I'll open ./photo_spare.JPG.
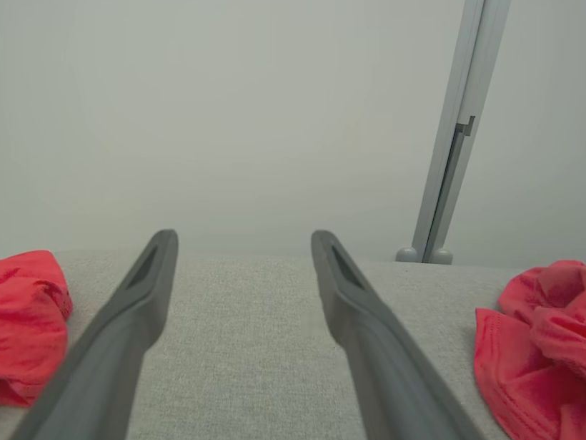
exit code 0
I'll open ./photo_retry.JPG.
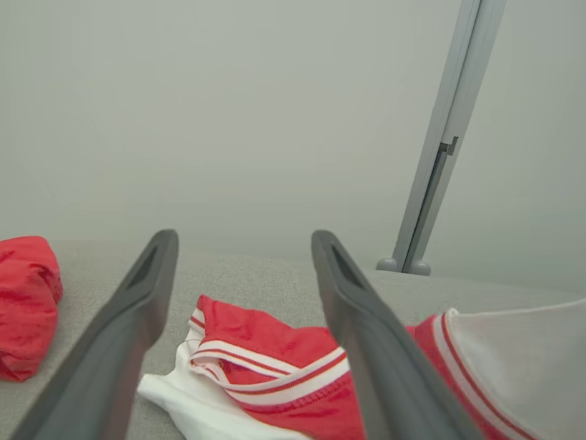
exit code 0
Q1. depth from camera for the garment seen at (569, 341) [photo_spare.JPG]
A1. 226 millimetres.

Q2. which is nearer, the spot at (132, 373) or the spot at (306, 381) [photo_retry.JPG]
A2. The spot at (132, 373).

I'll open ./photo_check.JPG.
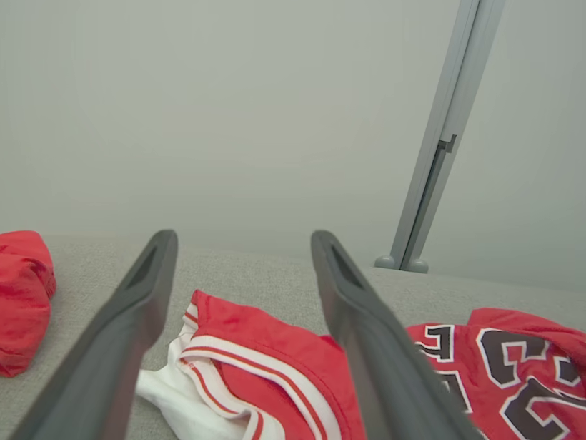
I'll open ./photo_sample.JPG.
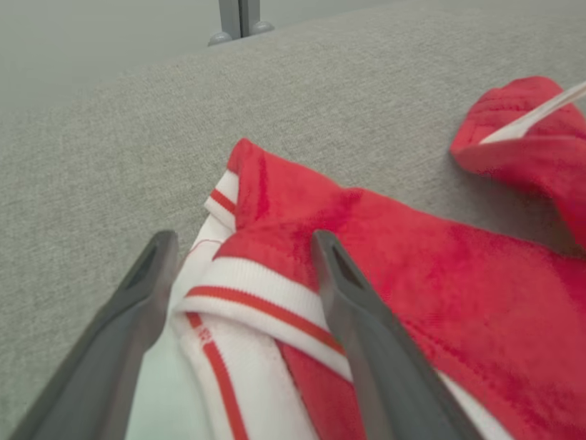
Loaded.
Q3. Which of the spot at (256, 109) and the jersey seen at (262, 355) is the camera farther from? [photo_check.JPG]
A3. The spot at (256, 109).

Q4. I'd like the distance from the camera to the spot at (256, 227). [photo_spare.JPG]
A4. 718 millimetres.

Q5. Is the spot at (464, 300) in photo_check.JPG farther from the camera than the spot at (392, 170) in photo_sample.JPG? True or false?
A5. True.

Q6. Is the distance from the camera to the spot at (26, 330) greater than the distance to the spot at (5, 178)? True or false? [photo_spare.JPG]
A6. False.

